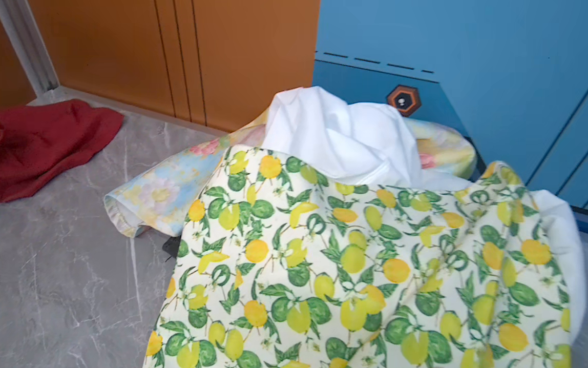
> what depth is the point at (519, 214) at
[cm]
The estimated depth of the point at (519, 214) from the camera is 35.7 cm.
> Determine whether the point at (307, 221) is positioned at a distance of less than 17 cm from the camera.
No
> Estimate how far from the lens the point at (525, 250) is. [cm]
In camera coordinates, the point at (525, 250) has a depth of 34.5 cm.
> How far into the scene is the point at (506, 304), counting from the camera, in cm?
The point at (506, 304) has a depth from the camera of 32.4 cm.
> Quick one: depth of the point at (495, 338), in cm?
Relative to the camera, the point at (495, 338) sits at a depth of 30.9 cm.
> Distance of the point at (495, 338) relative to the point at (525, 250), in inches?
Taking depth into account, the point at (525, 250) and the point at (495, 338) are 3.3 in apart.
